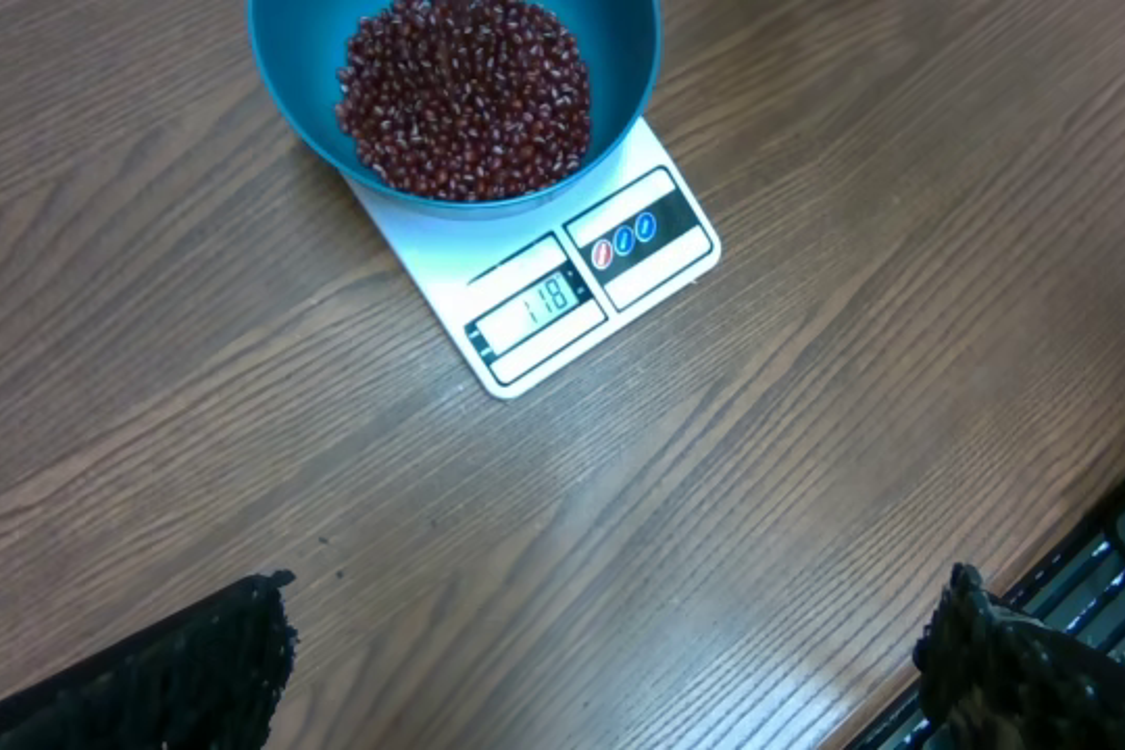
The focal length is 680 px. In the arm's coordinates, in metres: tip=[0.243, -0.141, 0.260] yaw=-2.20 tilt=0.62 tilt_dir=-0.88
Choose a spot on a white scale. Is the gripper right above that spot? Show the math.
White scale: pixel (538, 280)
Where the gripper would land: (531, 511)
Offset right in the image ≈ 0.000 m
Offset up in the image ≈ 0.120 m
Image right, in the arm's axes = (cos(yaw), sin(yaw)) = (cos(-2.20), sin(-2.20)) = (-0.589, -0.808)
Image up, in the arm's axes = (-sin(yaw), cos(yaw)) = (0.808, -0.589)
Move = offset right × image right + offset up × image up = 0.000 × (-0.589, -0.808) + 0.120 × (0.808, -0.589) = (0.097, -0.071) m
Goal = tip + move = (0.243, -0.141) + (0.097, -0.071) = (0.340, -0.212) m
Length of the move = √(0.097² + (-0.071)²) = 0.120 m
Lined up (within 0.02 m)? 0.120 ≥ 0.02, so no
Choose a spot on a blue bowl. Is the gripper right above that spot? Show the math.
Blue bowl: pixel (301, 30)
Where the gripper would land: (531, 511)
Offset right in the image ≈ -0.110 m
Offset up in the image ≈ 0.213 m
Image right, in the arm's axes = (cos(yaw), sin(yaw)) = (cos(-2.20), sin(-2.20)) = (-0.589, -0.808)
Image up, in the arm's axes = (-sin(yaw), cos(yaw)) = (0.808, -0.589)
Move = offset right × image right + offset up × image up = -0.110 × (-0.589, -0.808) + 0.213 × (0.808, -0.589) = (0.237, -0.037) m
Goal = tip + move = (0.243, -0.141) + (0.237, -0.037) = (0.480, -0.178) m
Length of the move = √(0.237² + (-0.037)²) = 0.240 m
Lined up (within 0.02 m)? 0.240 ≥ 0.02, so no
